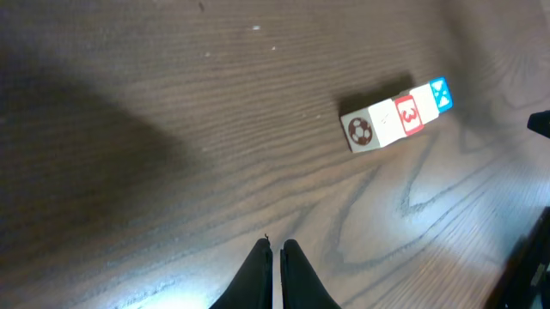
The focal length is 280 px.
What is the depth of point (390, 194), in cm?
24.0
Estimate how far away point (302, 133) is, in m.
0.198
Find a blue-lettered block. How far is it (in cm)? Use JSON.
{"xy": [438, 84], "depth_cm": 25.3}
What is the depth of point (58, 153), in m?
0.122
